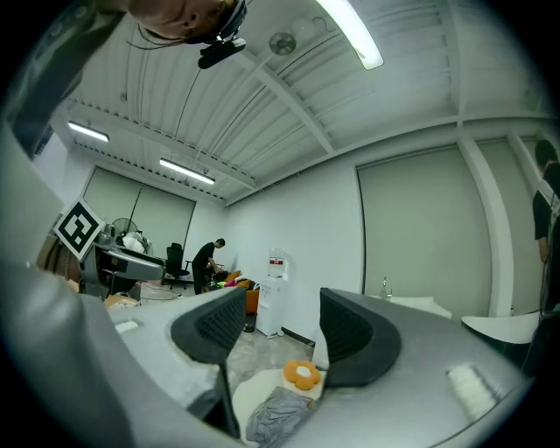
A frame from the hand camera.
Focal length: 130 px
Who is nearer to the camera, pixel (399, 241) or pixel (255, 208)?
pixel (399, 241)
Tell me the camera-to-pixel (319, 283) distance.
roughly 1.55m
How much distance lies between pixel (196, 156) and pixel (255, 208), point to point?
roughly 1.58m
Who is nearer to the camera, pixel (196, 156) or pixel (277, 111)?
pixel (277, 111)
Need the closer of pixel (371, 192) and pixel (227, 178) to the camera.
pixel (371, 192)
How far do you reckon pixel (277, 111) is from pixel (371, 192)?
roughly 1.58m
